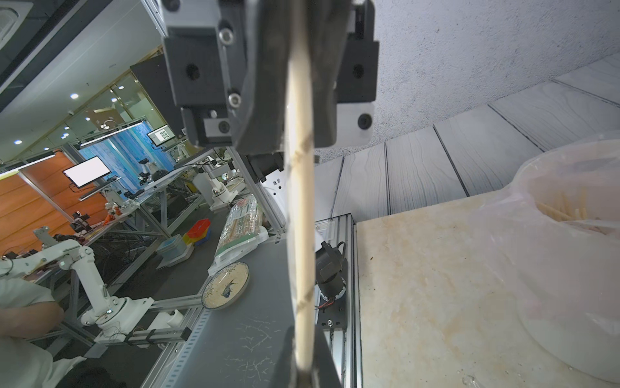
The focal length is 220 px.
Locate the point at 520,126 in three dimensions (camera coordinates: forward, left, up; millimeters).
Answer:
(547, -541, 187)

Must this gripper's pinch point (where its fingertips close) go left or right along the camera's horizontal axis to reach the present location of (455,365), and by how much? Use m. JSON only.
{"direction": "right", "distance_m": 0.245}

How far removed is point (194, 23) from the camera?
0.09 meters

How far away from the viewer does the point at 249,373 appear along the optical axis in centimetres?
48.3

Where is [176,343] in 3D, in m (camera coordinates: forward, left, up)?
(0.645, 0.387, -0.378)

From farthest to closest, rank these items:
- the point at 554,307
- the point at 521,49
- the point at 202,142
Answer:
the point at 521,49 > the point at 554,307 > the point at 202,142

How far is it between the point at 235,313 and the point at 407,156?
2.165 ft

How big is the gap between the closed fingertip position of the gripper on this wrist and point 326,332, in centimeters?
44.5

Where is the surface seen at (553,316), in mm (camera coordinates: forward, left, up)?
(244, -279, -115)

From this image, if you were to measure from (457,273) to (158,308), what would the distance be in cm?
95.4

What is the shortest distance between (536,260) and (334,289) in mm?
359

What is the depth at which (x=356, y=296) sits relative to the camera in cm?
52.8

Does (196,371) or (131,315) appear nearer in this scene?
(196,371)

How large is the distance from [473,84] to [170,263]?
2.85 metres

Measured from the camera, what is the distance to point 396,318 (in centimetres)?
45.1

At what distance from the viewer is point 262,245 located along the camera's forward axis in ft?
2.78

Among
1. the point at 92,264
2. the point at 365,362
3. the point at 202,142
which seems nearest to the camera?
the point at 202,142

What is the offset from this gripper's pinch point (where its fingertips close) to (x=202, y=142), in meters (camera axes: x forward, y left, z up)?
(0.021, 0.056, 0.082)

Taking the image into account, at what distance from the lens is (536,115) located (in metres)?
0.53

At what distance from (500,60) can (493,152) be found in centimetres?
21.0

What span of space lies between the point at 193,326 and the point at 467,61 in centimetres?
98.1

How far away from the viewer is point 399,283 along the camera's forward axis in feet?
1.66

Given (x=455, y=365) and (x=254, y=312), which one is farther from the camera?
(x=254, y=312)

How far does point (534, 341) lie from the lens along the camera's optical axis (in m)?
0.34

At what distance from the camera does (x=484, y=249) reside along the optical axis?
299 mm

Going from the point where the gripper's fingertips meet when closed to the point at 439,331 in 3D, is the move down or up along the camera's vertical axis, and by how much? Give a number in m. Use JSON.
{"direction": "down", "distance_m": 0.165}

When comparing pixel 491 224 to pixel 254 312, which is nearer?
pixel 491 224
